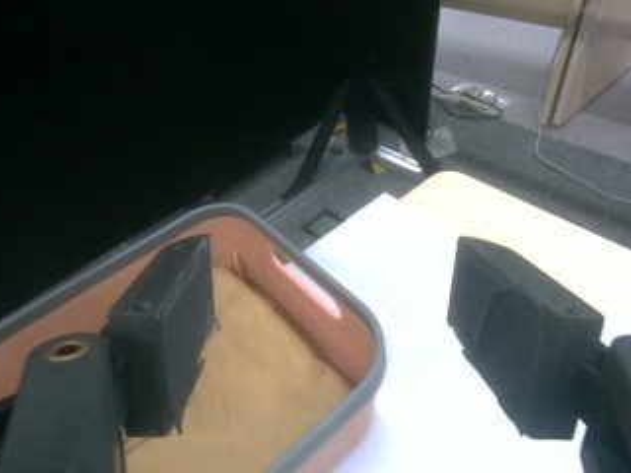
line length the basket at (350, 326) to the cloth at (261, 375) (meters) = 0.079
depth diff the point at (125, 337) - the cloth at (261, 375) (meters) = -0.237
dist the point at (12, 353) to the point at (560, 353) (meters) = 0.331
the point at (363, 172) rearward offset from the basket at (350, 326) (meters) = 1.278
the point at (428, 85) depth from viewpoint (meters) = 1.301
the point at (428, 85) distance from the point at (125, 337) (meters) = 1.371
